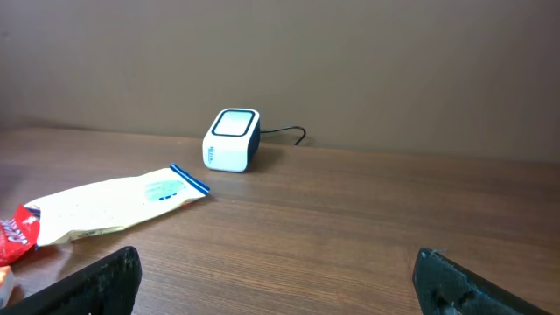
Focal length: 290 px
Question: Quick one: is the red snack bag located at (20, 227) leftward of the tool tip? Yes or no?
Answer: Yes.

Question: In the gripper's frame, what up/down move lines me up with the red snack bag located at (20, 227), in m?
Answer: Move 0.163 m down.

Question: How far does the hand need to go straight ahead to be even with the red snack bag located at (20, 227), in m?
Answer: 0.217 m or so.

